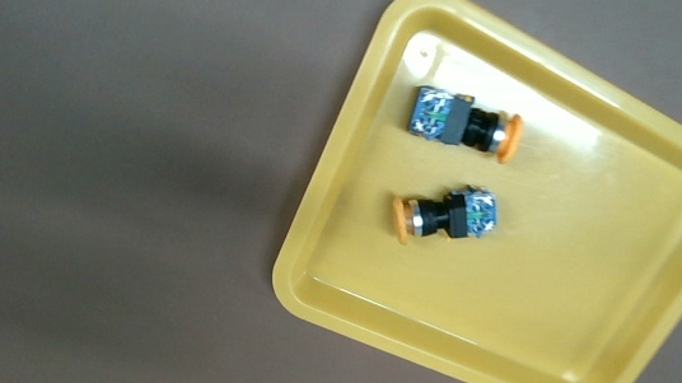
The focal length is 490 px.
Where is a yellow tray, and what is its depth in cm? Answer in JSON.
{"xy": [549, 311], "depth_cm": 44.2}
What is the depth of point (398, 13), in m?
0.32
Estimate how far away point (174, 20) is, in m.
0.34
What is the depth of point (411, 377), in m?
0.46
